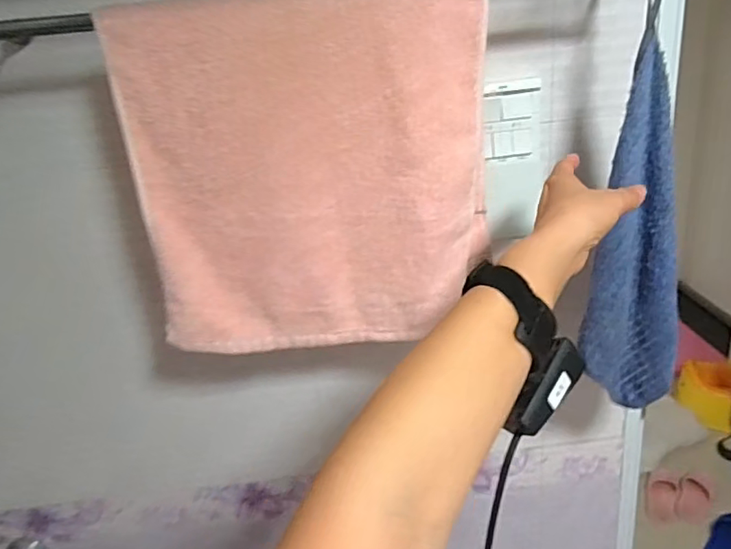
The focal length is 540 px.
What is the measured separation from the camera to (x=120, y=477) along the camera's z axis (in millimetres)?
783

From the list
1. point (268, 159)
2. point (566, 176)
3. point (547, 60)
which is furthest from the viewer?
point (547, 60)

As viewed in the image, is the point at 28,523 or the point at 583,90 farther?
the point at 28,523

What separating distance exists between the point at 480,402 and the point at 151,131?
0.373 meters

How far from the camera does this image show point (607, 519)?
2.717 feet

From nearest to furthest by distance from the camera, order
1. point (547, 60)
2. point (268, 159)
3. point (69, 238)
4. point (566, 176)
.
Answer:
point (566, 176) → point (268, 159) → point (547, 60) → point (69, 238)

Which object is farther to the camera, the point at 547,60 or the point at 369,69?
the point at 547,60

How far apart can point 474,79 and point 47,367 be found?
714 mm

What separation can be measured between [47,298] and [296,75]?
0.546m

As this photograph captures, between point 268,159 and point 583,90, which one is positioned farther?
point 583,90

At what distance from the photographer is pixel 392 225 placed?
51.7cm

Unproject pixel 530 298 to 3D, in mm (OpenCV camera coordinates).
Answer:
(103, 14, 333)

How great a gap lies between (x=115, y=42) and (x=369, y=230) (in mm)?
276

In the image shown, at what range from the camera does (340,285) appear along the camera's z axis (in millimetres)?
550

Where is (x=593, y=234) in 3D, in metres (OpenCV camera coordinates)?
(0.162, -0.029, 0.377)

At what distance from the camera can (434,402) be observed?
0.904 ft

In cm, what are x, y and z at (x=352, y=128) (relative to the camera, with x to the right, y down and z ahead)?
(-1.2, -13.5, 48.7)

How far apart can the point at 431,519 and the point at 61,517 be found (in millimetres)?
698

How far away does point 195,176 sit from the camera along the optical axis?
49.8 centimetres

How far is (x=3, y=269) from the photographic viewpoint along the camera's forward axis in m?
0.723

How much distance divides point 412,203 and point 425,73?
0.383 ft

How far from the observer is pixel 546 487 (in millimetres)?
790

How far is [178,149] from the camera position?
0.487m
